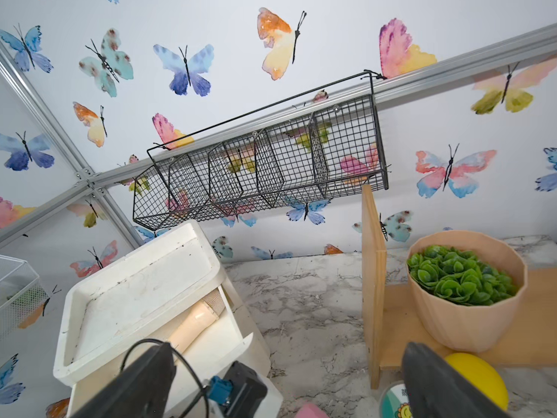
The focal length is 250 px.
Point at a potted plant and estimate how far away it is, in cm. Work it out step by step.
Pixel: (469, 280)
Edge pixels: (436, 340), (483, 234)
Apparent span = sqrt((483 - 436)^2 + (340 - 234)^2) = 116 px
Real span ≈ 16.2 cm
Depth = focal length * real span / apparent span = 250 * 16.2 / 116 = 34.9 cm
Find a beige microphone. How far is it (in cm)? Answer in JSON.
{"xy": [205, 311], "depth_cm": 42.8}
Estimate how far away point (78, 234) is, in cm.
75.6
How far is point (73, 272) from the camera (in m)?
0.734
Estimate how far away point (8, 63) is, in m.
0.624
